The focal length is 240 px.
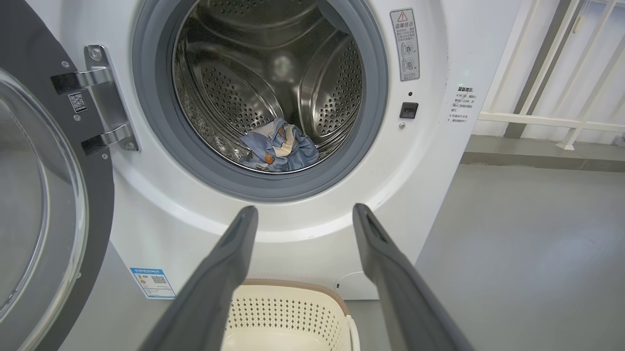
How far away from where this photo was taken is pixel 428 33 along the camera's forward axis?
0.928 feet

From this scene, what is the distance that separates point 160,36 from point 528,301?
92.6cm

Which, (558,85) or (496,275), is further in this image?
(558,85)

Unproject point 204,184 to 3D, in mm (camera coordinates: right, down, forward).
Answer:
(-177, 23, 387)

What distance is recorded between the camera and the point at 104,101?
29.2 cm

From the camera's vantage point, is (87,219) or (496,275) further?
(496,275)

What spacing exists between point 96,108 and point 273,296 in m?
0.420

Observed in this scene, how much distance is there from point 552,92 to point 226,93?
1.630 metres

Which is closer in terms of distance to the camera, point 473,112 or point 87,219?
point 87,219

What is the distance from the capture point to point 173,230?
0.406 meters

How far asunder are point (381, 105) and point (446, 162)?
0.451 feet

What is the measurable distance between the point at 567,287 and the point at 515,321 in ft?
0.775

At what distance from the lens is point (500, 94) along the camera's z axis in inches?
47.03

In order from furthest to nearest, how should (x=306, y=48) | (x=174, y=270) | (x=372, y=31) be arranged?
(x=306, y=48), (x=174, y=270), (x=372, y=31)

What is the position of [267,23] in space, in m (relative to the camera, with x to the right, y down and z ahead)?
(-0.109, -0.349, 0.556)

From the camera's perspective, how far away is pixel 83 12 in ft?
0.816

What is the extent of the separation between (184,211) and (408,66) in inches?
16.17

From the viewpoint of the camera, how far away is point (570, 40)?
1079mm

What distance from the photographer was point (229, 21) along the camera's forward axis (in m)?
0.550

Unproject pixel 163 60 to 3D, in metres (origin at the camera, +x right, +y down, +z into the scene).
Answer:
(-0.200, -0.147, 0.311)

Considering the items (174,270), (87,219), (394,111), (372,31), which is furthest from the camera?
(174,270)

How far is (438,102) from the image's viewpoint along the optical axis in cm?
32.2

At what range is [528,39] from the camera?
108.3cm
